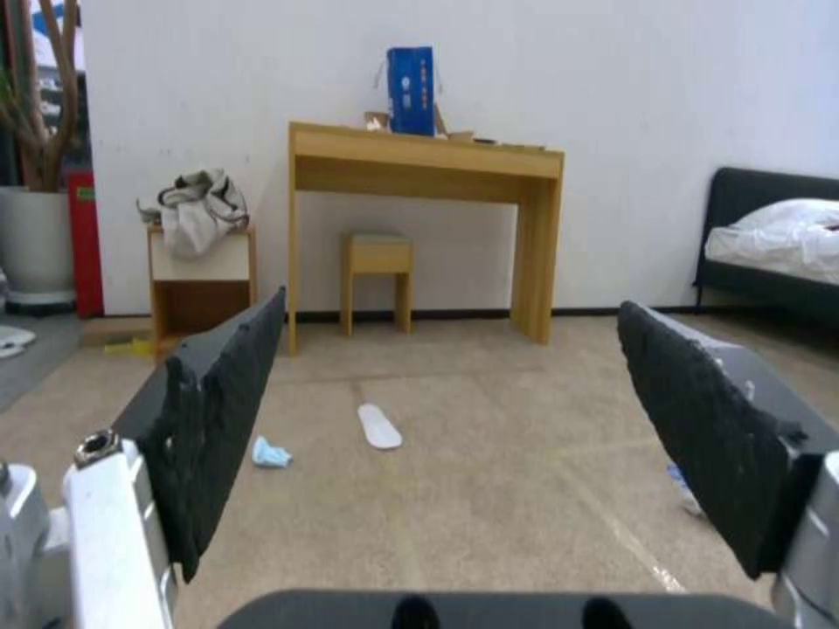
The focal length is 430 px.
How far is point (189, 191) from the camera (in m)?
1.747
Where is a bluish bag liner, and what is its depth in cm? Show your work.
Location: (409, 64)
Opposite edges: (388, 93), (433, 91)
Size in pixels = √((433 - 388)² + (93 - 91)²) = 45 px
Real size ≈ 21.3 cm
Depth = focal length × real size / size in pixels = 430 × 21.3 / 45 = 203.5 cm
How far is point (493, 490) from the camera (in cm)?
118.6
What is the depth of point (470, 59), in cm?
240.5
